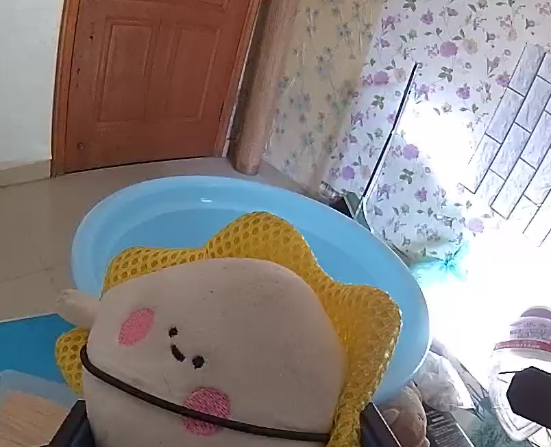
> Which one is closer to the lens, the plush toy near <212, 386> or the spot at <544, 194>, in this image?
The plush toy near <212, 386>.
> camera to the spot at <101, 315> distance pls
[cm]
10.1 cm.
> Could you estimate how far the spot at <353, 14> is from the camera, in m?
1.563 m.
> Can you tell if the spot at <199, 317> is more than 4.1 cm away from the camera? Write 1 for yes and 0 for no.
1
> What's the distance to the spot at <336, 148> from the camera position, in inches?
68.9 in.
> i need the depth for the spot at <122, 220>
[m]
0.303 m.
